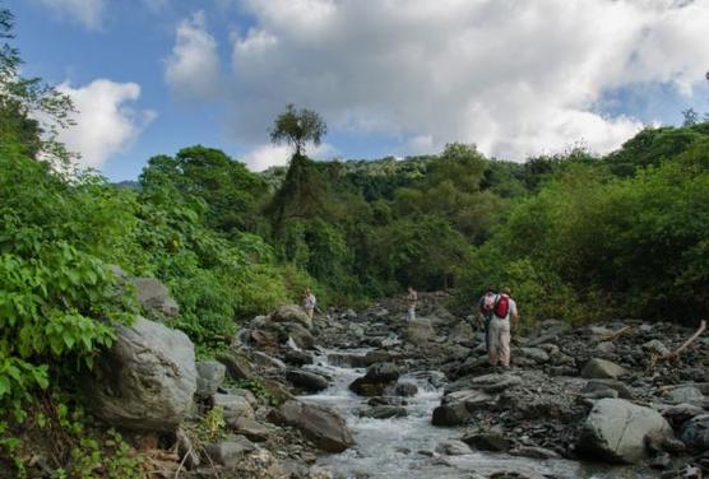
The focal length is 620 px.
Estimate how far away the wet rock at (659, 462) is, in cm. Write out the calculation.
Opposite edges: (650, 461), (672, 461)
True size: about 29.0 cm
Size in pixels = 672 - 650 = 22 px
Depth = focal length * true size / size in pixels = 620 * 29.0 / 22 = 817.3 cm
